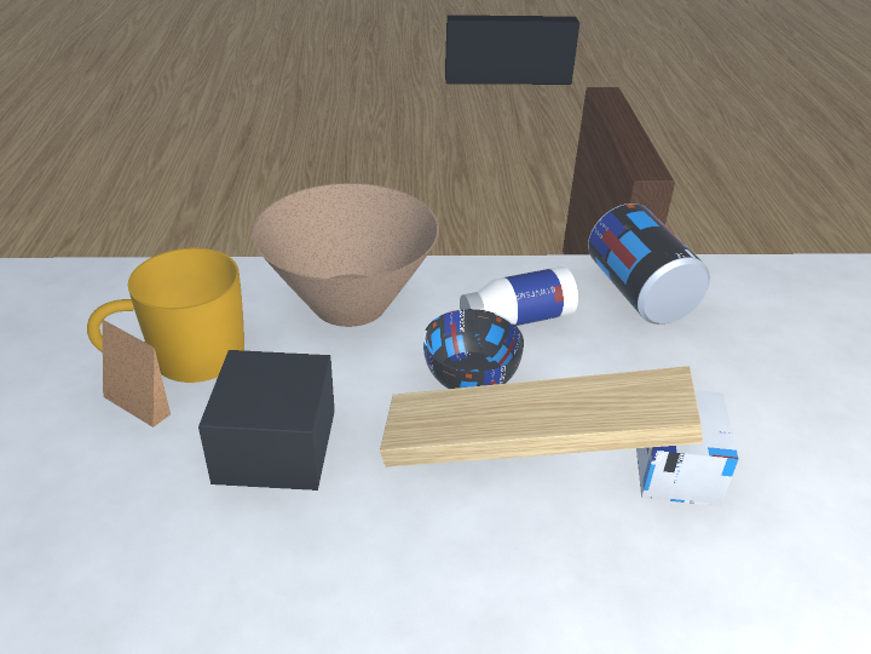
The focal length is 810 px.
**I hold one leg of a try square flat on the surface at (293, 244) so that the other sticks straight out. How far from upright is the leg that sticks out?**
60°

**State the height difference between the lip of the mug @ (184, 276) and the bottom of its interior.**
7.6 centimetres

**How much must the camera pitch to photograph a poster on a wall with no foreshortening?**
38°

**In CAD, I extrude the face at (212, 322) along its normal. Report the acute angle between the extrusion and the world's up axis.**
88°

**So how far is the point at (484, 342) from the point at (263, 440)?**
23.2 centimetres

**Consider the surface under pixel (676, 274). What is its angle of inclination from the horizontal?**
89°

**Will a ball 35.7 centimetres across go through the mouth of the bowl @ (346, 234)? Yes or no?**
no

